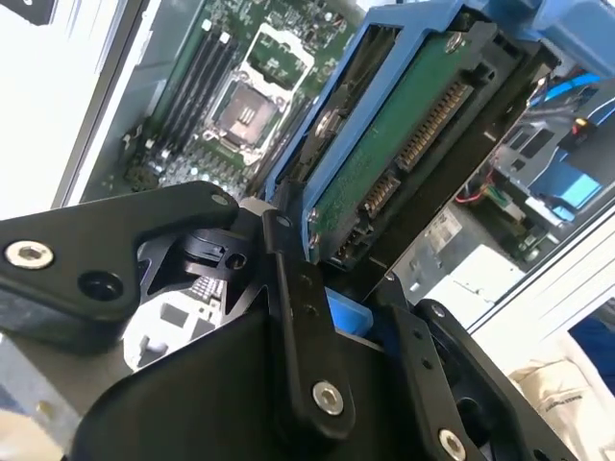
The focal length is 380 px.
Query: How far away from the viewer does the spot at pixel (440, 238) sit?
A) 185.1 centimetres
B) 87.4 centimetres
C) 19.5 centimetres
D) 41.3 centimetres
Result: D
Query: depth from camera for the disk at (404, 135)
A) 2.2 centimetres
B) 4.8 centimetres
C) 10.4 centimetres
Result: C
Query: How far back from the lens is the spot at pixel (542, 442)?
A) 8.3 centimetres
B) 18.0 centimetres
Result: A
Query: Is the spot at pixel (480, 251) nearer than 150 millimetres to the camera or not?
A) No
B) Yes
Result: A
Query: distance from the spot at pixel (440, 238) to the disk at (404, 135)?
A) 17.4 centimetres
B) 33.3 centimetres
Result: B
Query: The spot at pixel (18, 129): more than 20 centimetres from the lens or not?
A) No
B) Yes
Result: B
